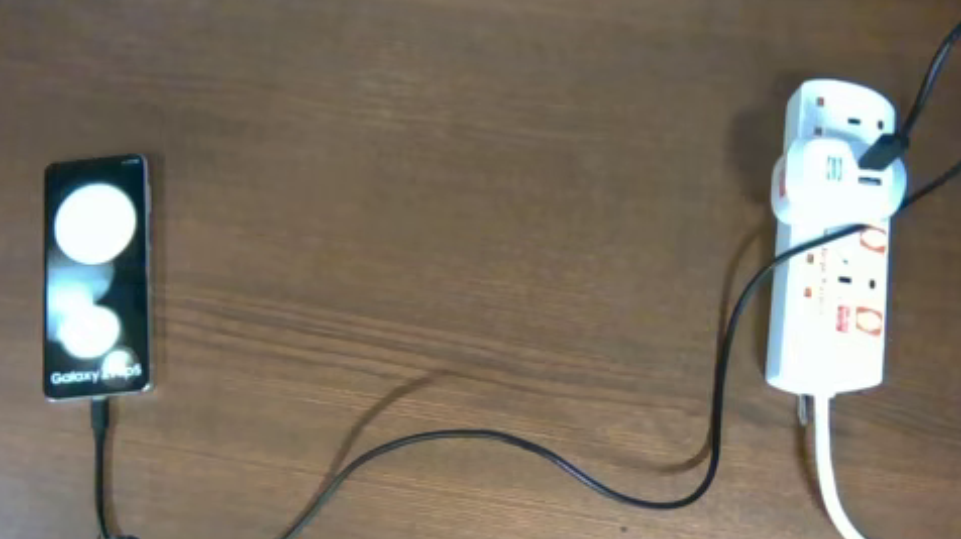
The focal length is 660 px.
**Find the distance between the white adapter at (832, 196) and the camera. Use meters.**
0.387 meters

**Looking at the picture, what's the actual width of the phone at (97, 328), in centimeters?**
7.2 centimeters

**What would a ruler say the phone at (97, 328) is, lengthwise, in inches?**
6.6 inches

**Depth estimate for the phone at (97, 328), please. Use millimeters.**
433 millimeters

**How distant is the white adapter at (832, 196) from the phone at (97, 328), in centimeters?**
47.2 centimeters

